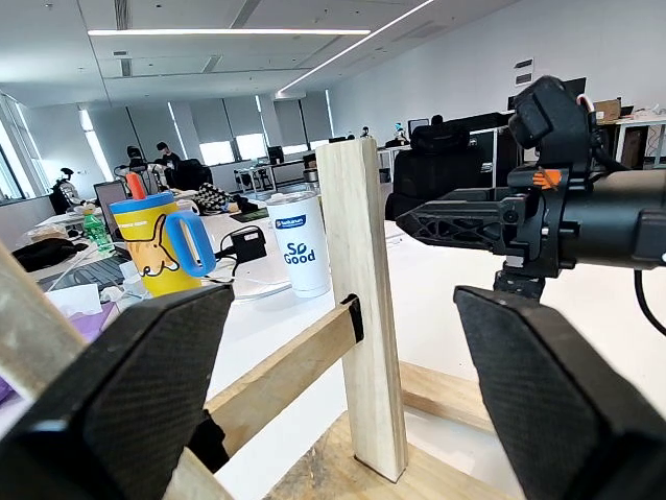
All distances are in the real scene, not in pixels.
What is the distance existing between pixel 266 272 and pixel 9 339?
591 millimetres

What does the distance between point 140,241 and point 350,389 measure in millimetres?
391

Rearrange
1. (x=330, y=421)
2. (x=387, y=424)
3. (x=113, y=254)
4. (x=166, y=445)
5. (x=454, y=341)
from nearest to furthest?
(x=166, y=445) → (x=387, y=424) → (x=330, y=421) → (x=454, y=341) → (x=113, y=254)

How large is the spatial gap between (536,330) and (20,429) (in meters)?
0.09

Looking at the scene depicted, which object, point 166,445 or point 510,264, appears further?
point 510,264

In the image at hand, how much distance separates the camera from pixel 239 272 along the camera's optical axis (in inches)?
27.77

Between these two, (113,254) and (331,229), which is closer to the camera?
(331,229)

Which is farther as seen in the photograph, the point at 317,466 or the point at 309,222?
the point at 309,222

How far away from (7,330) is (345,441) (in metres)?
0.20

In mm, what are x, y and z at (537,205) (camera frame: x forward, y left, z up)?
(201, -130, 28)

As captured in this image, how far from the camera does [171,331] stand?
0.07 m

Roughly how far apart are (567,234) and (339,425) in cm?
20.8

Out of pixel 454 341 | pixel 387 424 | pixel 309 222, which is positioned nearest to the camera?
pixel 387 424

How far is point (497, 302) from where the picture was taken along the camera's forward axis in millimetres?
73

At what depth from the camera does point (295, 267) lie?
0.52 metres

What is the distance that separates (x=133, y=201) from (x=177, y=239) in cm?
7.3

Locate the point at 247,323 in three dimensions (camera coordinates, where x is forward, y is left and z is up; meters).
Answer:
(0.476, 0.129, -0.112)

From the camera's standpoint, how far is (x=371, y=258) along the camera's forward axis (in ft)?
0.61

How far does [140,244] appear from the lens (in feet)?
1.50

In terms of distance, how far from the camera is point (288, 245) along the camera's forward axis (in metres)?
0.51

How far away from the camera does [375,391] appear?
194mm

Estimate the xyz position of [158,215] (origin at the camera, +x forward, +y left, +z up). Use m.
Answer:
(0.454, 0.245, 0.047)

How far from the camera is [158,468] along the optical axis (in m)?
0.06
